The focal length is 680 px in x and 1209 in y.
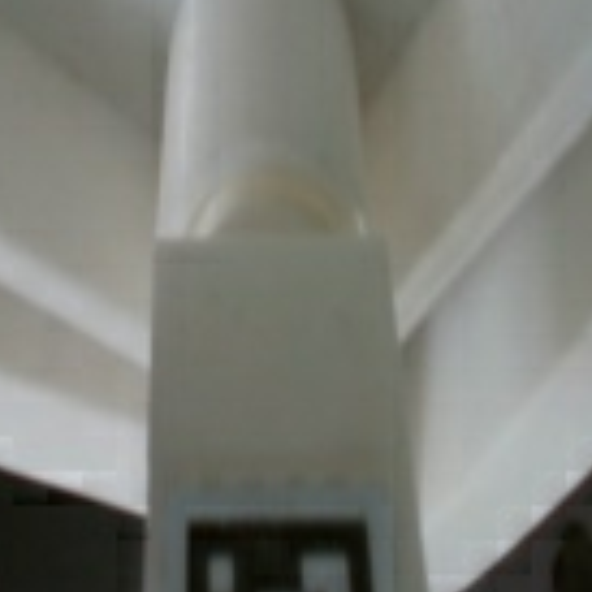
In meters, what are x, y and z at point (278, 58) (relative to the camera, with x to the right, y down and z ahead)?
(-0.003, -0.020, 0.102)

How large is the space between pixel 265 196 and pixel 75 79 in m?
0.049

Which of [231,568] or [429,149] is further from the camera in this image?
[429,149]

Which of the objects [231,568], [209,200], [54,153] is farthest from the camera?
[54,153]

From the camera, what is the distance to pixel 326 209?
0.096m

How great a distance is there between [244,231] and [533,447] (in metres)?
0.066

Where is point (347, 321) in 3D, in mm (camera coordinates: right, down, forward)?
(6, 2, 88)

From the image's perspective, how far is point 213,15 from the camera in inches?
4.21

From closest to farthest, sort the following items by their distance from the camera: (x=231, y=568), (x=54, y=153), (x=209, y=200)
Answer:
(x=231, y=568) → (x=209, y=200) → (x=54, y=153)

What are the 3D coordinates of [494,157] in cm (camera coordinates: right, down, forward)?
(2.8, -1.1, 10.0)

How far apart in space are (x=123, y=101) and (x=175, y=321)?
0.164 feet

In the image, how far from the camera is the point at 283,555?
0.251 feet

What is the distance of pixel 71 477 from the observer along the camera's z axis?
14.1cm

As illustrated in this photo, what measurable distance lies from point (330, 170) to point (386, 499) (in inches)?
1.18

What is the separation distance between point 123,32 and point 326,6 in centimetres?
3.6

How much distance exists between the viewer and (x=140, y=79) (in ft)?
0.407

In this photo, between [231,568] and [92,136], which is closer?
[231,568]

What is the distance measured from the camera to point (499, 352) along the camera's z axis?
0.130m

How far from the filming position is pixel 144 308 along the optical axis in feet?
0.399

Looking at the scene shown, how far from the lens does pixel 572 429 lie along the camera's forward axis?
12.8 cm

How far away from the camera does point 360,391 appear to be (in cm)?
8.5

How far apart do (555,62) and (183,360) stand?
54 mm
